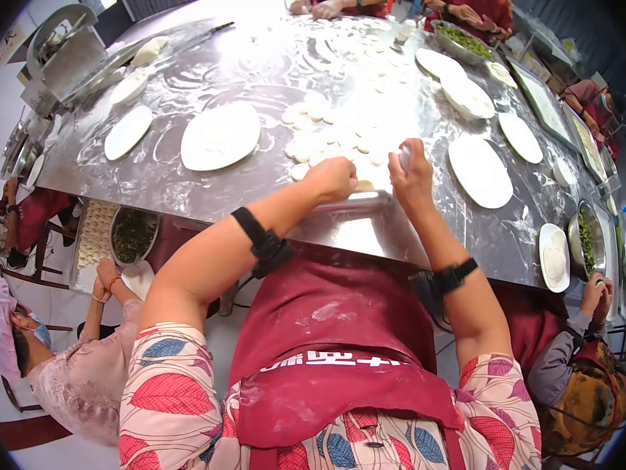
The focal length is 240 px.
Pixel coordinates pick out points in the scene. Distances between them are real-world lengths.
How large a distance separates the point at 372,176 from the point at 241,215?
269 mm

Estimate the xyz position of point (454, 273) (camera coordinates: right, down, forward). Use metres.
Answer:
(0.202, 0.053, 0.295)

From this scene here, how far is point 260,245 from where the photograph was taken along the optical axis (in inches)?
11.05

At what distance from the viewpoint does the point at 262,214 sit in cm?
27.8

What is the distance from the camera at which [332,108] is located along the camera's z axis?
48.8 centimetres

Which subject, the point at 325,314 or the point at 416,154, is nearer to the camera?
the point at 416,154

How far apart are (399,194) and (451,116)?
373mm

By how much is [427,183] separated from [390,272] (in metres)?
0.180

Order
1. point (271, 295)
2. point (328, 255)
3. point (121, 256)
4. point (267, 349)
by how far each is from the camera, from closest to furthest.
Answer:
point (267, 349) < point (271, 295) < point (328, 255) < point (121, 256)

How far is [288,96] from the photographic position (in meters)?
0.503

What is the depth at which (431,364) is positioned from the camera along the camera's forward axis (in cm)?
36.1

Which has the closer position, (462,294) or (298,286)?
(462,294)

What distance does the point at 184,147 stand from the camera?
17.55 inches

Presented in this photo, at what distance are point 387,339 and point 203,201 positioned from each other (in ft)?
1.355

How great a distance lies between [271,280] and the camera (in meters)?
0.446

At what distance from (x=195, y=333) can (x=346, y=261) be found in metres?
0.315

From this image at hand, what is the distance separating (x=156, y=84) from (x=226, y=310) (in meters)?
0.885

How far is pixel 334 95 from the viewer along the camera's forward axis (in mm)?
500

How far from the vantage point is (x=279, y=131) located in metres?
0.474

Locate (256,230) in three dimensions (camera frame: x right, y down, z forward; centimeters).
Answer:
(-6.6, -0.5, 27.5)

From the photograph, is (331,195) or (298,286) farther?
(298,286)

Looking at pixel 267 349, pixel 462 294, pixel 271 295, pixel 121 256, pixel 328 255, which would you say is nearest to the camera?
pixel 462 294

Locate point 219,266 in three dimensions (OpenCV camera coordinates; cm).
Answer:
(-10.4, 3.5, 25.1)
